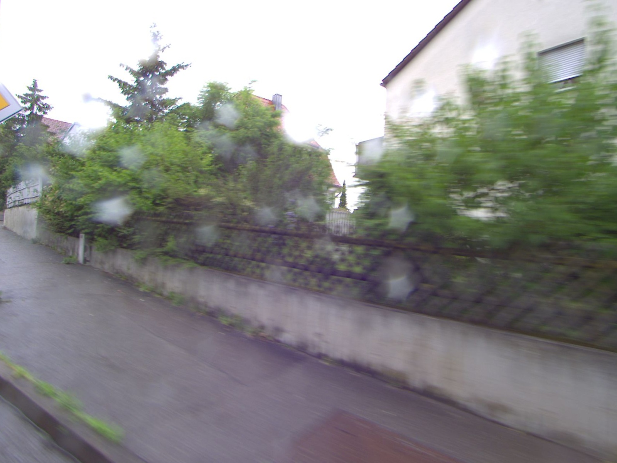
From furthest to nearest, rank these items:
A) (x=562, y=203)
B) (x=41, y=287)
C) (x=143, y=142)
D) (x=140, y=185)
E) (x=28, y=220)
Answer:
(x=28, y=220), (x=143, y=142), (x=140, y=185), (x=41, y=287), (x=562, y=203)

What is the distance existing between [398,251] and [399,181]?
690 mm

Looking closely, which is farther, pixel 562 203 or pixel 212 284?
pixel 212 284

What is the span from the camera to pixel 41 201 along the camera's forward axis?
37.7ft

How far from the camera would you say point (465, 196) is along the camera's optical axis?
448 cm

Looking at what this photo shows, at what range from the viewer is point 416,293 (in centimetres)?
380

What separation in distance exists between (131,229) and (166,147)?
1924 mm

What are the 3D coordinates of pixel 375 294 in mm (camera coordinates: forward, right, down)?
(4078, 715, 644)

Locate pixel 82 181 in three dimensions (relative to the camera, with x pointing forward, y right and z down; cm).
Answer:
(928, -563, -120)

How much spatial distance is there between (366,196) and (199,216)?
11.7 ft

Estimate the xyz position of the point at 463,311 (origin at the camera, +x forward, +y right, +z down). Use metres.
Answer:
(3.51, 1.41, 0.70)

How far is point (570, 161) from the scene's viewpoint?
329cm

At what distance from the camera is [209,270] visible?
5.82m

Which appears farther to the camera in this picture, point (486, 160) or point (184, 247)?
point (184, 247)

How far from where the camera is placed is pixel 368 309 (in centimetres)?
405

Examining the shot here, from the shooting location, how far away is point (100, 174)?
826 centimetres

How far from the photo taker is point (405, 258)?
3.93 meters

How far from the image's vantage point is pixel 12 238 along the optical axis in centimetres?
1336

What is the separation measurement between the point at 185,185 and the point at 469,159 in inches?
229

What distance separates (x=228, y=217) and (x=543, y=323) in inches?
200

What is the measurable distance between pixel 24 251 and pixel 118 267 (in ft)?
15.6

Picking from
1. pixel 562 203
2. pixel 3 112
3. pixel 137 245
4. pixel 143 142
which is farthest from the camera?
pixel 143 142

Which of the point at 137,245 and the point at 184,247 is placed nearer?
the point at 184,247
